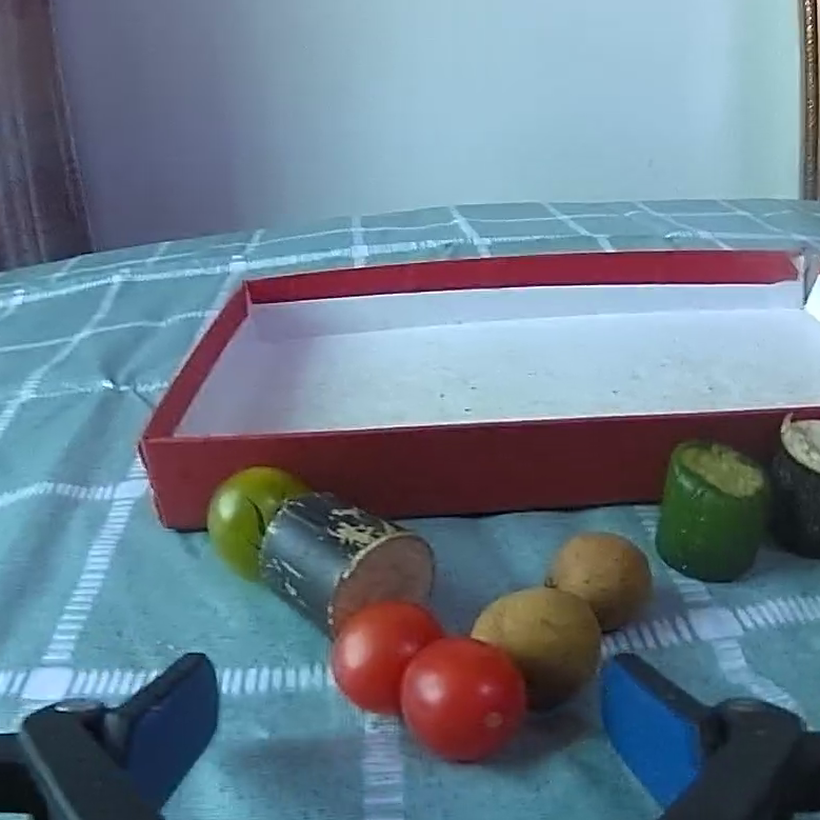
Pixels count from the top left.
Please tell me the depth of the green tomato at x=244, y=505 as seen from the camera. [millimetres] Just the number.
214
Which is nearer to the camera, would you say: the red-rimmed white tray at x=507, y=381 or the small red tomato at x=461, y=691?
small red tomato
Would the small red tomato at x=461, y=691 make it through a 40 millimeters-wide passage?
yes
